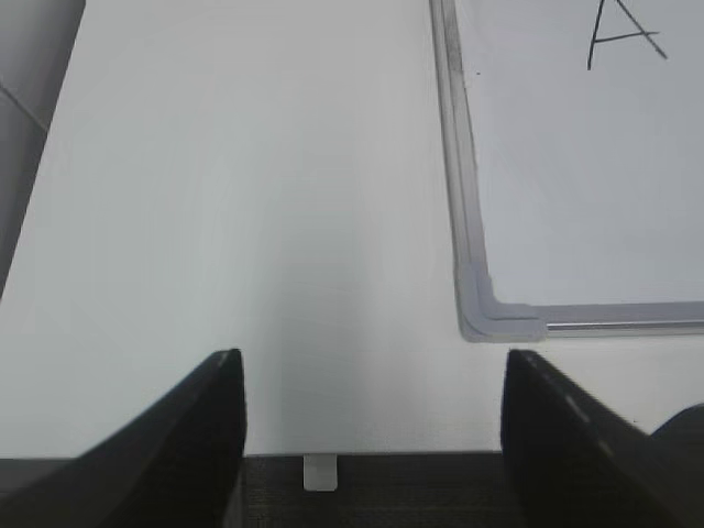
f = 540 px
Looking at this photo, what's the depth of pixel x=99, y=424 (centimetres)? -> 32.4 centimetres
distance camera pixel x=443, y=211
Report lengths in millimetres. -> 365 millimetres
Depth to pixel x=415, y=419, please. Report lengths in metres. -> 0.308 metres
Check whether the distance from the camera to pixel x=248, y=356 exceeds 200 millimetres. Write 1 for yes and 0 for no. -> 1
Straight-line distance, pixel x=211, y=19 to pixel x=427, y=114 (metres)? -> 0.212 metres
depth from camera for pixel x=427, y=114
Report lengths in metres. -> 0.403 metres
